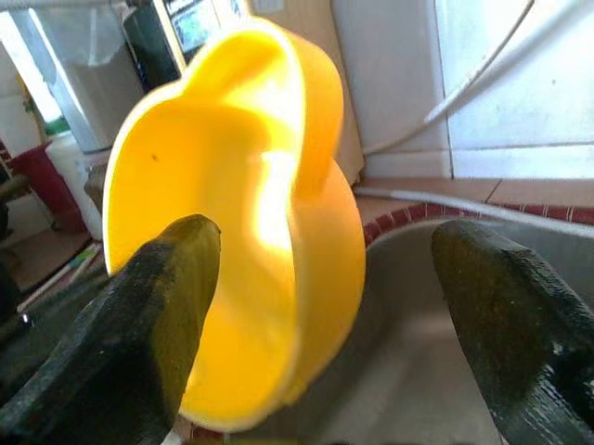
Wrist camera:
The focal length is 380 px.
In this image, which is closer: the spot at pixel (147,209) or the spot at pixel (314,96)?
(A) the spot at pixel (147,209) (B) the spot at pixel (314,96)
(B)
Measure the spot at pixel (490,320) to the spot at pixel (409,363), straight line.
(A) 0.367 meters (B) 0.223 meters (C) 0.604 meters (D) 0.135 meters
(A)
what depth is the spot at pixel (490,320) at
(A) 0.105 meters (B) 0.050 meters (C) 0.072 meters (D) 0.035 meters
(C)
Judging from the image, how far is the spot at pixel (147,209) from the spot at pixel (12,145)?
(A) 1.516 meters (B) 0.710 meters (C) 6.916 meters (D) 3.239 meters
(B)
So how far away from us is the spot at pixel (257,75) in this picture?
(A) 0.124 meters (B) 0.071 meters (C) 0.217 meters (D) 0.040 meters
(A)
